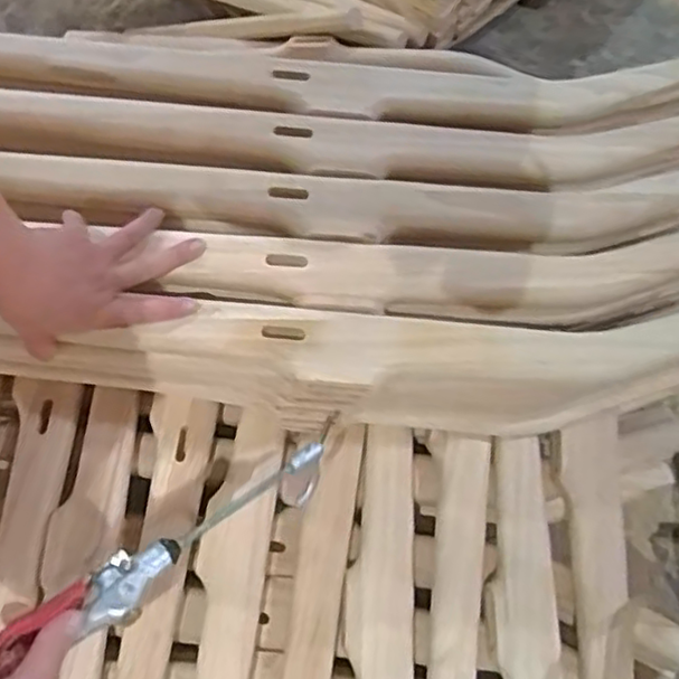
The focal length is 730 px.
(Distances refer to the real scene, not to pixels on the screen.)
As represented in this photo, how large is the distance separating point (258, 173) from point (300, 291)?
0.115m

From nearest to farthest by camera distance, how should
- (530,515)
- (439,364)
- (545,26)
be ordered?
(439,364) < (530,515) < (545,26)

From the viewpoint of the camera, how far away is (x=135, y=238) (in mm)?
577

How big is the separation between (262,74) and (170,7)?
0.695 meters

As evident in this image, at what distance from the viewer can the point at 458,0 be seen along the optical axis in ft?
3.443

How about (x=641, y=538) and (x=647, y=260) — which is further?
(x=641, y=538)

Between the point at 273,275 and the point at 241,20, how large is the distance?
66.0 centimetres

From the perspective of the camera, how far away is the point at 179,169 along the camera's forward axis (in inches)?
24.31

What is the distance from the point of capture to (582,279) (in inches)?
24.19

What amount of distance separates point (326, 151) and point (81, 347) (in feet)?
0.875

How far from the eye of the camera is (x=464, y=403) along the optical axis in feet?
2.151

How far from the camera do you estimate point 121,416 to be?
27.32 inches

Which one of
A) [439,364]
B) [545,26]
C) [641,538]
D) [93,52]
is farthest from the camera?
[545,26]

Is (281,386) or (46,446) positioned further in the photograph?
(46,446)

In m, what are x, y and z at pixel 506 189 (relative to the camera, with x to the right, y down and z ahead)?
(0.145, -0.132, 0.642)

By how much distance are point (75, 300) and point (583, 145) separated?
0.464 m

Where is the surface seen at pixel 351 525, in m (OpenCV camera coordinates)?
(0.011, 0.176, 0.723)

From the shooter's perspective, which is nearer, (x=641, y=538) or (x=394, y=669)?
(x=394, y=669)

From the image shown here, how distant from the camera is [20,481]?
2.225 ft

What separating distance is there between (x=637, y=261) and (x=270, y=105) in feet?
1.128

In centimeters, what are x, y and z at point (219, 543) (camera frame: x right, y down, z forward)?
(-11.0, 18.4, 68.1)

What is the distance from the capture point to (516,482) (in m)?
0.734

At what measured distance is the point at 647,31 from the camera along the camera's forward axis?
53.04 inches
